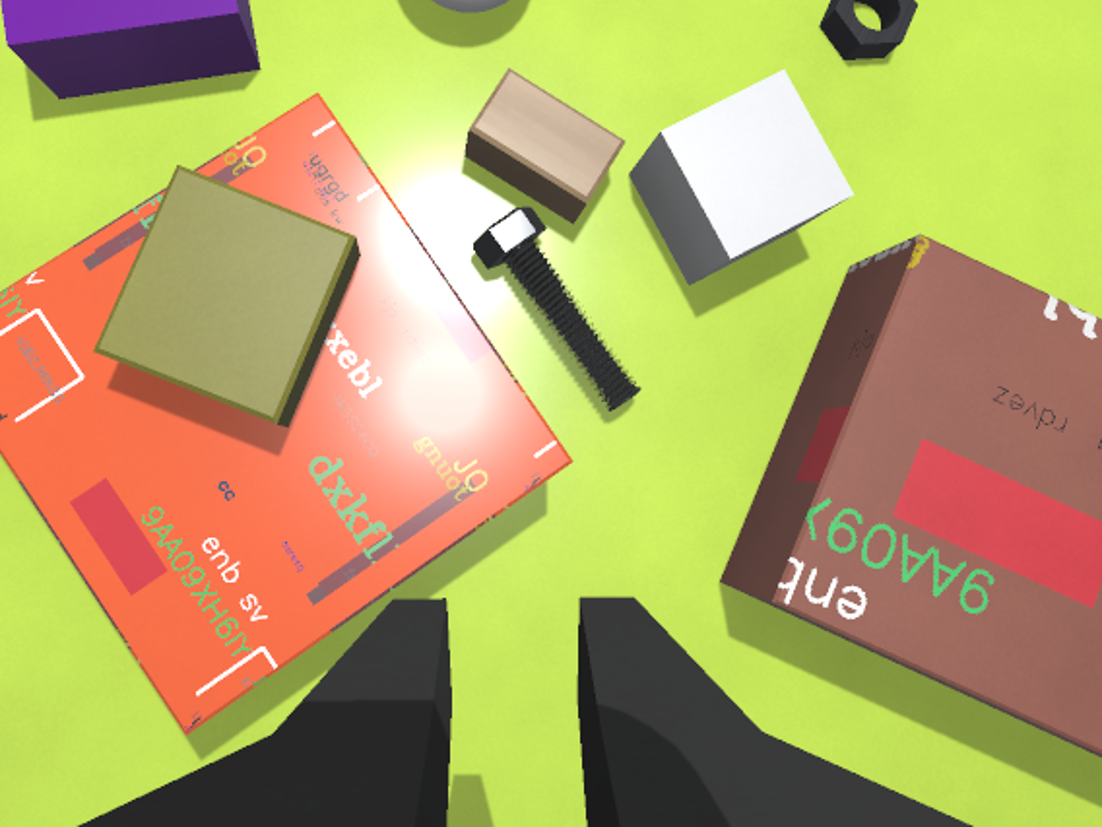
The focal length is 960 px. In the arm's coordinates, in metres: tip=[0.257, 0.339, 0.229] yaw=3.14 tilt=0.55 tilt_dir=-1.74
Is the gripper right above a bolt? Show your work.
Bolt: at (551, 299)
Where the gripper would land: (454, 538)
Offset right in the picture ~ 0.024 m
Offset up in the picture ~ 0.057 m
Picture right, in the arm's axes = (cos(yaw), sin(yaw)) = (cos(3.14), sin(3.14)) = (-1.000, 0.002)
Picture up, in the arm's axes = (-sin(yaw), cos(yaw)) = (-0.002, -1.000)
Move = offset right * picture right + offset up * picture up = 0.024 * (-1.000, 0.002) + 0.057 * (-0.002, -1.000) = (-0.024, -0.057) m
New position = tip + move = (0.257, 0.339) + (-0.024, -0.057) = (0.233, 0.282) m
Distance to move = sqrt((-0.024)**2 + (-0.057)**2) = 0.062 m
Lined up (within 0.02 m)? 0.062 >= 0.02, so no
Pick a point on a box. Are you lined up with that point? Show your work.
Box: at (227, 490)
Where the gripper would land: (454, 538)
Offset right in the picture ~ -0.047 m
Offset up in the picture ~ 0.014 m
Picture right, in the arm's axes = (cos(yaw), sin(yaw)) = (cos(3.14), sin(3.14)) = (-1.000, 0.002)
Picture up, in the arm's axes = (-sin(yaw), cos(yaw)) = (-0.002, -1.000)
Move = offset right * picture right + offset up * picture up = -0.047 * (-1.000, 0.002) + 0.014 * (-0.002, -1.000) = (0.047, -0.014) m
New position = tip + move = (0.257, 0.339) + (0.047, -0.014) = (0.304, 0.325) m
Distance to move = sqrt(0.047**2 + (-0.014)**2) = 0.049 m
Lined up (within 0.02 m)? 0.049 >= 0.02, so no
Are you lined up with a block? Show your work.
Block: at (229, 296)
Where the gripper would land: (454, 538)
Offset right in the picture ~ -0.043 m
Offset up in the picture ~ 0.050 m
Picture right, in the arm's axes = (cos(yaw), sin(yaw)) = (cos(3.14), sin(3.14)) = (-1.000, 0.002)
Picture up, in the arm's axes = (-sin(yaw), cos(yaw)) = (-0.002, -1.000)
Move = offset right * picture right + offset up * picture up = -0.043 * (-1.000, 0.002) + 0.050 * (-0.002, -1.000) = (0.043, -0.050) m
New position = tip + move = (0.257, 0.339) + (0.043, -0.050) = (0.300, 0.289) m
Distance to move = sqrt(0.043**2 + (-0.050)**2) = 0.066 m
Lined up (within 0.02 m)? 0.066 >= 0.02, so no
